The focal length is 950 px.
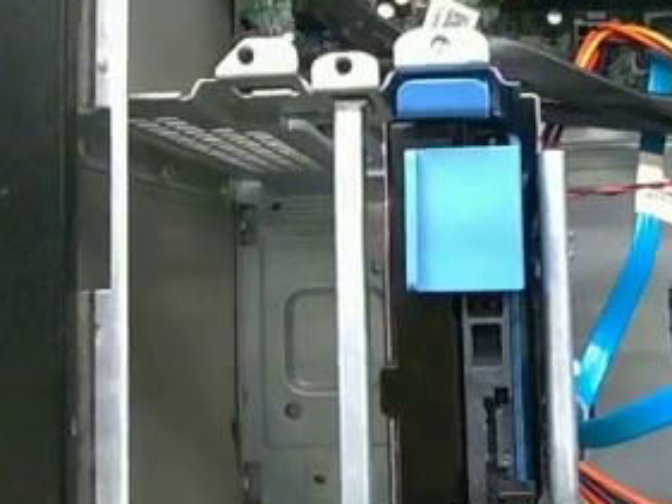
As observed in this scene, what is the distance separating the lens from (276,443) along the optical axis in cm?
33.2

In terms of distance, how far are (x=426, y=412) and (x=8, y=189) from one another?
0.270 feet

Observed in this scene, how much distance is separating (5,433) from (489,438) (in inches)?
3.24

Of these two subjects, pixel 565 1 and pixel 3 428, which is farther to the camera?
pixel 565 1

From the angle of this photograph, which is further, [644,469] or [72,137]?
[644,469]

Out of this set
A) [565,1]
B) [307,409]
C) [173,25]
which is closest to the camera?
[173,25]

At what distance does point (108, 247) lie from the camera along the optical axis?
17.1 centimetres

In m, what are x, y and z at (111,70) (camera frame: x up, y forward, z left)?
(0.032, 0.171, 0.039)

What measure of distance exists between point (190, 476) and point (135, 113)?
12.0 centimetres

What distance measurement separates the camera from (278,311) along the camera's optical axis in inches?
13.12

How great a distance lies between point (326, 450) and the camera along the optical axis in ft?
1.078

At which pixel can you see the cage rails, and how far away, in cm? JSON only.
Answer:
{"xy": [261, 115], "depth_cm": 20.7}

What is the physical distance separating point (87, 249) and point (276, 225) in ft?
0.544

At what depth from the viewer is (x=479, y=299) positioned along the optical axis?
0.175 metres

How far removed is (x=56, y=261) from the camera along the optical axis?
6.52 inches

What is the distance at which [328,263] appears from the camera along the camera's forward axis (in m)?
0.331

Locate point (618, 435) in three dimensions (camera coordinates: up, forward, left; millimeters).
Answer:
(-43, 216, -65)

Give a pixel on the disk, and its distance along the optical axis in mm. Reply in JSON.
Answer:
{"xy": [465, 211], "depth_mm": 170}

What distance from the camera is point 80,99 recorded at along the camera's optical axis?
0.169 m
